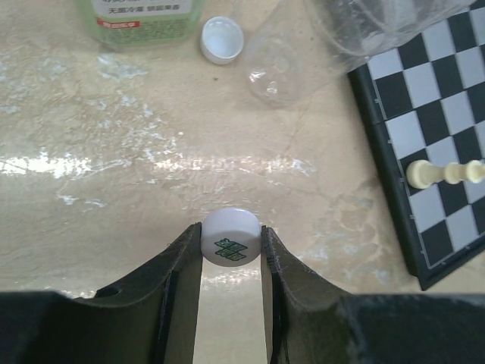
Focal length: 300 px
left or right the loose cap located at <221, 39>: left
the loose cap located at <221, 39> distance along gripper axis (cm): 14.8
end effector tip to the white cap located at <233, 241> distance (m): 0.015
